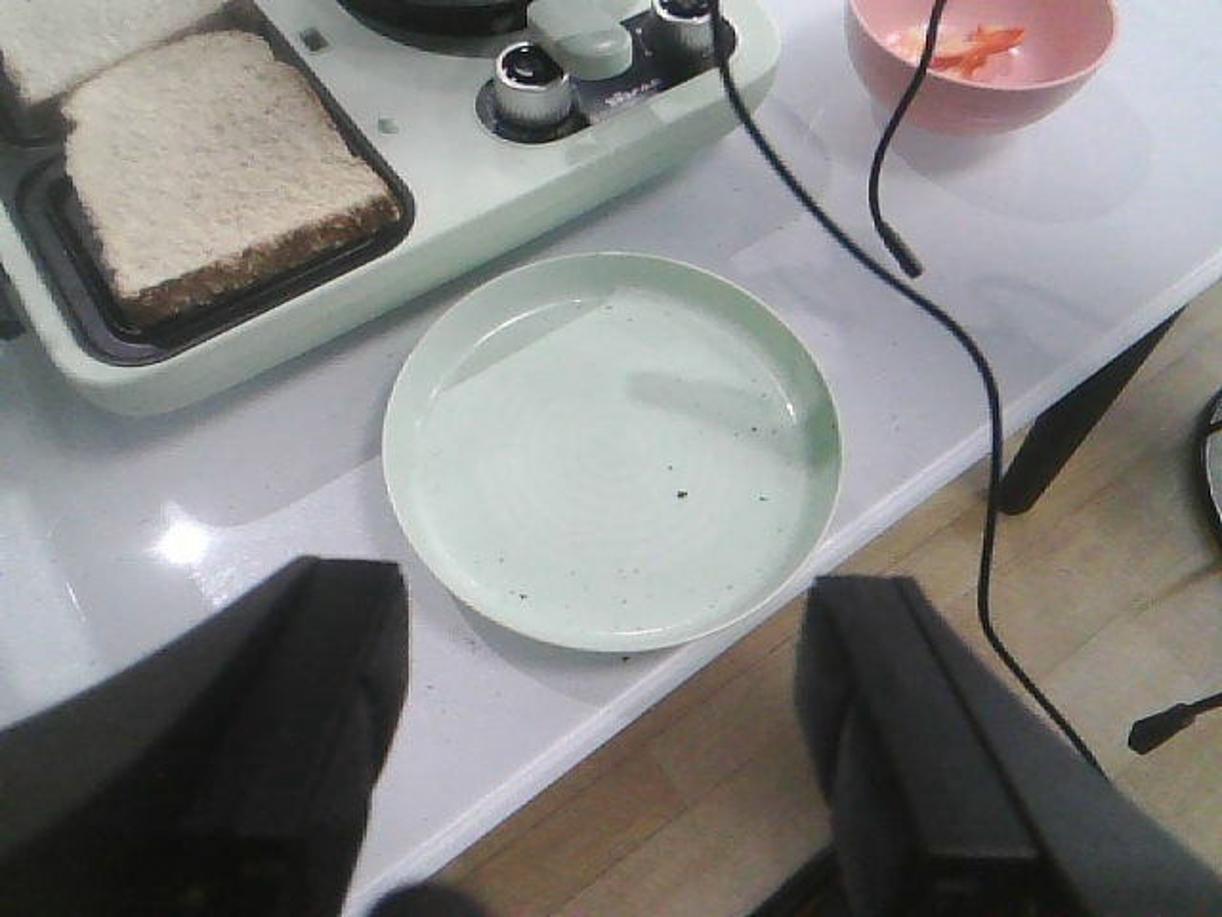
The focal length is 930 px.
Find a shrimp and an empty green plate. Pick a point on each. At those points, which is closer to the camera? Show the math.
Shrimp: pixel (978, 42), depth ≈ 50.1 cm
Empty green plate: pixel (611, 449), depth ≈ 39.2 cm
Depths: 39.2 < 50.1
Closer to the camera: empty green plate
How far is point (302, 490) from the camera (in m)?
0.383
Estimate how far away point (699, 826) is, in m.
1.040
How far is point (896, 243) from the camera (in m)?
0.459
